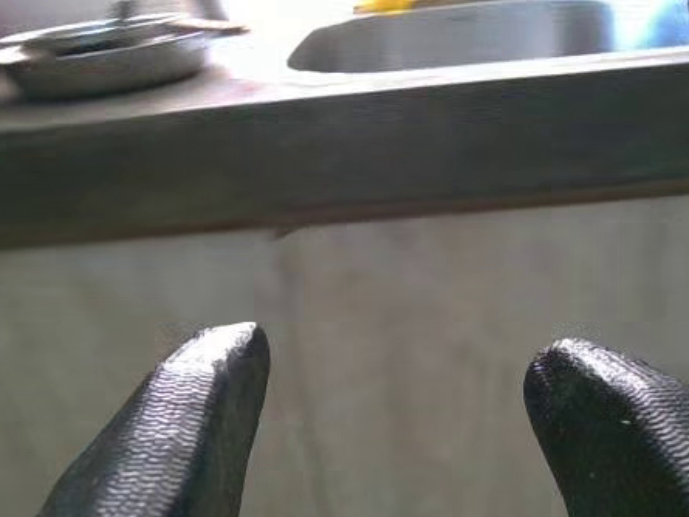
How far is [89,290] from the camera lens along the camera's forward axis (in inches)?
19.93

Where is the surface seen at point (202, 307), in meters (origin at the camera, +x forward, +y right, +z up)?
(0.506, -0.115, -0.040)

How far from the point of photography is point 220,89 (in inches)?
18.66

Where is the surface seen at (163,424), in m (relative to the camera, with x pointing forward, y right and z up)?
(0.067, -0.020, -0.018)

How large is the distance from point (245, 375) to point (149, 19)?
0.577 m

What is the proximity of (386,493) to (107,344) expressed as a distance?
0.960 ft

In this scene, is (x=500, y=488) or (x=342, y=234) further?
(x=500, y=488)

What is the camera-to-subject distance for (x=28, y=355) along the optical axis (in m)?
0.544

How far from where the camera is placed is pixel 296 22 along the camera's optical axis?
84.5cm

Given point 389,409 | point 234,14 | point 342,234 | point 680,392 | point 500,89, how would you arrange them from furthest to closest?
point 234,14, point 389,409, point 342,234, point 500,89, point 680,392

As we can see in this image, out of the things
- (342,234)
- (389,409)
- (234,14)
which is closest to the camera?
(342,234)

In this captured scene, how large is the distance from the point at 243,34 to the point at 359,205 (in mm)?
453

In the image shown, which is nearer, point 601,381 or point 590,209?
point 601,381

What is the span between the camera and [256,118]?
41.7 cm

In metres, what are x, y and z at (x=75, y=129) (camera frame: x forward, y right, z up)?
(0.430, -0.181, 0.086)

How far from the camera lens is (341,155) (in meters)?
0.424

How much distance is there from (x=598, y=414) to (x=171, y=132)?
1.281ft

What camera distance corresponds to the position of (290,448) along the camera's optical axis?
572 mm

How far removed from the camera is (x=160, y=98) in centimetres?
46.9

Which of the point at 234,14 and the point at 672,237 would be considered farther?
the point at 234,14

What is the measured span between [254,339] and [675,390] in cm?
5.8

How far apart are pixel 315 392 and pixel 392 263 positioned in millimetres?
143

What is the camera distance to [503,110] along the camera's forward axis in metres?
0.404
